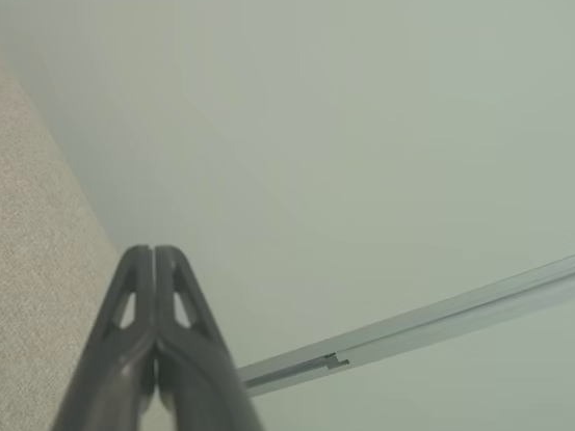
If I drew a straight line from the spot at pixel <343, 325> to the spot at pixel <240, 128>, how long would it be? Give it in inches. approx 13.4 inches
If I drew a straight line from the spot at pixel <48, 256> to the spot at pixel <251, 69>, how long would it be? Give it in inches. approx 17.7 inches
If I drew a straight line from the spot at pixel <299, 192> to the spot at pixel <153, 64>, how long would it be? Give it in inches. approx 10.6 inches
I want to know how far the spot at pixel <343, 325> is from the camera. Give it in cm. Estimated at 81.2 centimetres.
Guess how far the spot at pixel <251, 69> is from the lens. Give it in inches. The depth is 26.9 inches.
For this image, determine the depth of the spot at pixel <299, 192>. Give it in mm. 741 millimetres or so.
